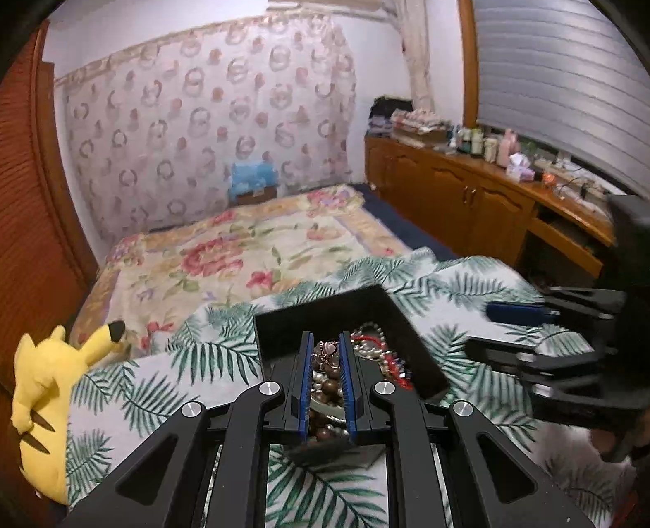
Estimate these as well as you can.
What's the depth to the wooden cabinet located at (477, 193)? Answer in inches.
45.4 inches
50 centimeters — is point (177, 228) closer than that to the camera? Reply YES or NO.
NO
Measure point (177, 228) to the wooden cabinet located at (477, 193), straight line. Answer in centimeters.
159.0 centimeters
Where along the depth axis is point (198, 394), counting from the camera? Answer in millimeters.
208 millimeters
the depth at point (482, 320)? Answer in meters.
0.266 meters
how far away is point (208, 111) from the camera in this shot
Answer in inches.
56.7 inches
